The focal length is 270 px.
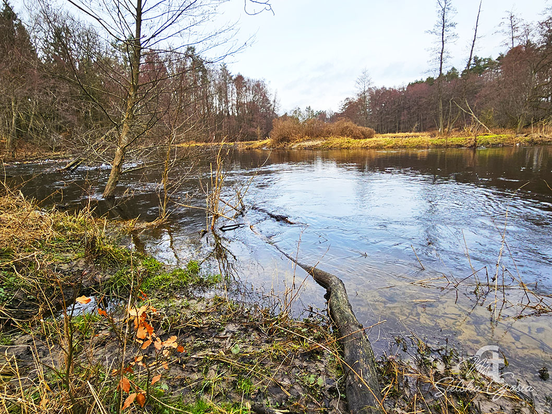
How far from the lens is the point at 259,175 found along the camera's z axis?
520 inches

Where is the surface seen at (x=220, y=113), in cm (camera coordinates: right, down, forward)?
(-263, -448, 1309)

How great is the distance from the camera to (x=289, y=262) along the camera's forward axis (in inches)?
171

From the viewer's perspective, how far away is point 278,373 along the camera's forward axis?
209 cm

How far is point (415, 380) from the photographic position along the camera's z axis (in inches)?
81.6

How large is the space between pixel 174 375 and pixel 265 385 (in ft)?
2.20

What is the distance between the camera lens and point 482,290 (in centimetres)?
331

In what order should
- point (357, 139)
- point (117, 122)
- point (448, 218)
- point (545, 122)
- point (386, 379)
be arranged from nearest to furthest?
1. point (386, 379)
2. point (448, 218)
3. point (117, 122)
4. point (545, 122)
5. point (357, 139)

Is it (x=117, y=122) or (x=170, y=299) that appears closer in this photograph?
(x=170, y=299)

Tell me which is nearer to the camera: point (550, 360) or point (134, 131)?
point (550, 360)

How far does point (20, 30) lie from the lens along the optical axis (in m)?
16.5

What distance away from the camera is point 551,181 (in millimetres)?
8484

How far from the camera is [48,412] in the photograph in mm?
1374

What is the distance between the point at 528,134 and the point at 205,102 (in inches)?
995

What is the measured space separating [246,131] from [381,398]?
1521 inches

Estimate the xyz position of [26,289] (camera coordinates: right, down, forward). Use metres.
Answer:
(-2.58, 0.86, 2.83)

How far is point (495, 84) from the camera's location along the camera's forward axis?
2902 cm

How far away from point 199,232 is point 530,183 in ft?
32.8

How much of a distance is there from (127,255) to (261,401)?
301cm

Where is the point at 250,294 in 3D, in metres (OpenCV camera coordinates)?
(-0.32, 1.08, 3.37)

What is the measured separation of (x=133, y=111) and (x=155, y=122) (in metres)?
1.17

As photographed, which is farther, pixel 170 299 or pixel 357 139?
pixel 357 139

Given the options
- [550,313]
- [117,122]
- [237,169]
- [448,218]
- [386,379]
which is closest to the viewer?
[386,379]
